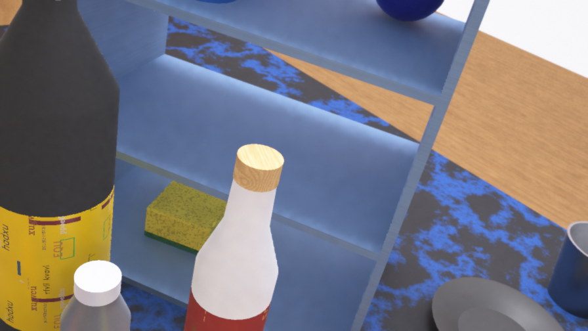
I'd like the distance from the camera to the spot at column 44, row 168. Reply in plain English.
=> Looking through the camera, the spot at column 44, row 168 is about 36.7 centimeters away.
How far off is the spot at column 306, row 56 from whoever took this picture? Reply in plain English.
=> The depth of the spot at column 306, row 56 is 39.6 centimeters.
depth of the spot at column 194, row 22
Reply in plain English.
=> The distance between the lens and the spot at column 194, row 22 is 41.3 centimeters.
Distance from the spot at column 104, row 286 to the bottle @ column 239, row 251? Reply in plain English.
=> From the bottle @ column 239, row 251 to the spot at column 104, row 286 it is 9.1 centimeters.
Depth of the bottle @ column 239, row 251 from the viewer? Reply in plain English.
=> In camera coordinates, the bottle @ column 239, row 251 has a depth of 38.2 centimeters.
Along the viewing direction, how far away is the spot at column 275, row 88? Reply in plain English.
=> The depth of the spot at column 275, row 88 is 101.8 centimeters.
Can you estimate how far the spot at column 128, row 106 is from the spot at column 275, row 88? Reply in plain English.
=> As the crow flies, the spot at column 275, row 88 to the spot at column 128, row 106 is 48.4 centimeters.
